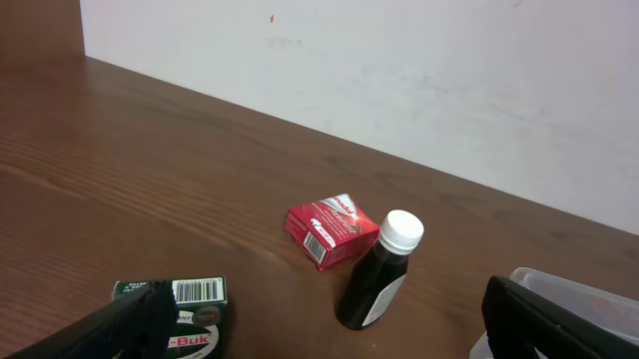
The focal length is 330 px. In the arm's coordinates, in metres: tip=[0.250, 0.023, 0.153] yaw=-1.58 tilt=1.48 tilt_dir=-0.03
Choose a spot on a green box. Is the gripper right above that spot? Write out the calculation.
Green box: pixel (190, 309)
Spot straight below the gripper: below the image
Error right in the image: about -0.051 m
Error up in the image: about 0.066 m
Image right, in the arm's axes = (cos(yaw), sin(yaw)) = (cos(-1.58), sin(-1.58)) = (-0.009, -1.000)
Image up, in the arm's axes = (-sin(yaw), cos(yaw)) = (1.000, -0.009)
Move = error right * image right + error up * image up = -0.051 * (-0.009, -1.000) + 0.066 * (1.000, -0.009) = (0.066, 0.050) m
Target = tip + move = (0.250, 0.023) + (0.066, 0.050) = (0.316, 0.073) m
Length of the move = sqrt(0.066^2 + 0.050^2) = 0.083 m
Lined up (within 0.02 m)? 0.083 >= 0.02, so no
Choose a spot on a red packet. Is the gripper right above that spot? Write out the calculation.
Red packet: pixel (329, 229)
Spot straight below the gripper: below the image
Error right in the image: about 0.047 m
Error up in the image: about 0.193 m
Image right, in the arm's axes = (cos(yaw), sin(yaw)) = (cos(-1.58), sin(-1.58)) = (-0.009, -1.000)
Image up, in the arm's axes = (-sin(yaw), cos(yaw)) = (1.000, -0.009)
Move = error right * image right + error up * image up = 0.047 * (-0.009, -1.000) + 0.193 * (1.000, -0.009) = (0.193, -0.049) m
Target = tip + move = (0.250, 0.023) + (0.193, -0.049) = (0.443, -0.026) m
Length of the move = sqrt(0.193^2 + (-0.049)^2) = 0.199 m
Lined up (within 0.02 m)? 0.199 >= 0.02, so no
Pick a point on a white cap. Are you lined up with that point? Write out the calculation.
White cap: pixel (401, 231)
Spot straight below the gripper: below the image
Error right in the image: about 0.080 m
Error up in the image: about 0.123 m
Image right, in the arm's axes = (cos(yaw), sin(yaw)) = (cos(-1.58), sin(-1.58)) = (-0.009, -1.000)
Image up, in the arm's axes = (-sin(yaw), cos(yaw)) = (1.000, -0.009)
Move = error right * image right + error up * image up = 0.080 * (-0.009, -1.000) + 0.123 * (1.000, -0.009) = (0.122, -0.081) m
Target = tip + move = (0.250, 0.023) + (0.122, -0.081) = (0.372, -0.058) m
Length of the move = sqrt(0.122^2 + (-0.081)^2) = 0.146 m
Lined up (within 0.02 m)? 0.146 >= 0.02, so no
